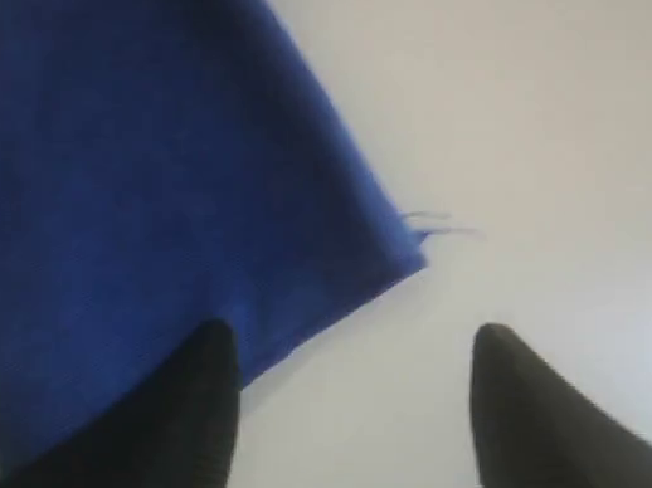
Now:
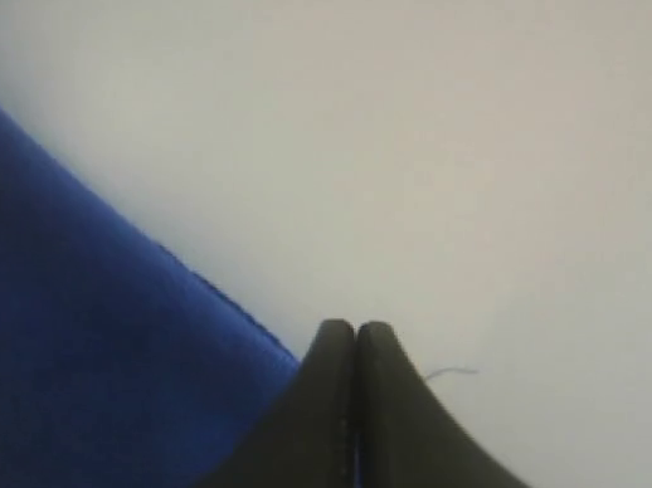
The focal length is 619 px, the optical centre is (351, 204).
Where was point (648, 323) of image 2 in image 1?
[570, 221]
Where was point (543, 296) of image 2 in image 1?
[515, 189]
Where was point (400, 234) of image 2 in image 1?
[440, 126]
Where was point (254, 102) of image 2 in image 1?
[363, 8]
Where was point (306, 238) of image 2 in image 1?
[380, 109]
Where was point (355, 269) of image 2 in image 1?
[408, 139]
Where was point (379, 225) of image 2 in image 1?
[428, 116]
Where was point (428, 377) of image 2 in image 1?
[439, 221]
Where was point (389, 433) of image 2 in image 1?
on the gripper
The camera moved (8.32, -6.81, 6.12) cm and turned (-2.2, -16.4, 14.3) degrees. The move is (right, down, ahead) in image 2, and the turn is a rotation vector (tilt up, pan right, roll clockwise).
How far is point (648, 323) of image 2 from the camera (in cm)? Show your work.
Same point in image 1: (570, 221)
Lens distortion: small
Corrected for the turn = (570, 221) rotated by (2.2, 16.4, -14.3) degrees = (791, 110)
Shift in y = 110 − 323 = -213 px
Pixels from centre = 110 − 204 = -94 px
Depth = (focal length × move down − pixels from centre × move ahead) ÷ shift = (619 × (-6.81) − (-94) × 6.12) ÷ (-213) = (-4215.39 − (-575.28)) ÷ (-213) = -3640.11 ÷ (-213) = 17.1 cm
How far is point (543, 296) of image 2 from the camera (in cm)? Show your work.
Same point in image 1: (515, 189)
Lens distortion: small
Corrected for the turn = (515, 189) rotated by (2.2, 16.4, -14.3) degrees = (712, 92)
Shift in y = 92 − 296 = -204 px
Pixels from centre = 92 − 204 = -112 px
Depth = (focal length × move down − pixels from centre × move ahead) ÷ shift = (619 × (-6.81) − (-112) × 6.12) ÷ (-204) = (-4215.39 − (-685.44)) ÷ (-204) = -3529.95 ÷ (-204) = 17.3 cm
